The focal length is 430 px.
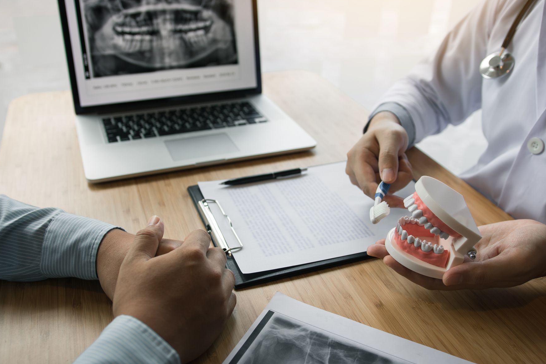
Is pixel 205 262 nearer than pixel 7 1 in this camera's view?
Yes

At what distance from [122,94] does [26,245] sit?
58 cm

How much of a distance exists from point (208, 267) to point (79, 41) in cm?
79

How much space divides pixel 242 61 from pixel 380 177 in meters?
0.60

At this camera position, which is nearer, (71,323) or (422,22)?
(71,323)

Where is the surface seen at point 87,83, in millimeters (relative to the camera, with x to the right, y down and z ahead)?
(-479, -253, 1119)

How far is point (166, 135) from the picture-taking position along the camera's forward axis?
1.07m

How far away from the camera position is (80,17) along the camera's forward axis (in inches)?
42.1

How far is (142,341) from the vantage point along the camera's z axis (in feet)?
1.61

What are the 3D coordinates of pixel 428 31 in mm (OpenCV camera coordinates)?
(885, -857, 2435)

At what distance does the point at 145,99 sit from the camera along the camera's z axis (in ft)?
3.84

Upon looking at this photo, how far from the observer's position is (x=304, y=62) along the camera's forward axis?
85.4 inches

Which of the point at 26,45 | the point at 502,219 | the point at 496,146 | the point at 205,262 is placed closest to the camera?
the point at 205,262

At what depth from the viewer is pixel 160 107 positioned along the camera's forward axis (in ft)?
3.93

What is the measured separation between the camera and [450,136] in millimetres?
2244

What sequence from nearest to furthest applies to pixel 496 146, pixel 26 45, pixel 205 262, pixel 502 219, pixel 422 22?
pixel 205 262 → pixel 502 219 → pixel 496 146 → pixel 26 45 → pixel 422 22

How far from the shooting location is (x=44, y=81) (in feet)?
6.78

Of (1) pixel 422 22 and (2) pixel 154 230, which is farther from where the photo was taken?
(1) pixel 422 22

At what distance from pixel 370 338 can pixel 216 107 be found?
81 centimetres

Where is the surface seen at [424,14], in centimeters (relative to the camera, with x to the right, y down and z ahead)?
(87, -96, 246)

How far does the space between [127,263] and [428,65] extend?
0.91 metres

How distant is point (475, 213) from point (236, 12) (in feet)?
2.68

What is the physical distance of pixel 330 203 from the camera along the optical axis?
847mm
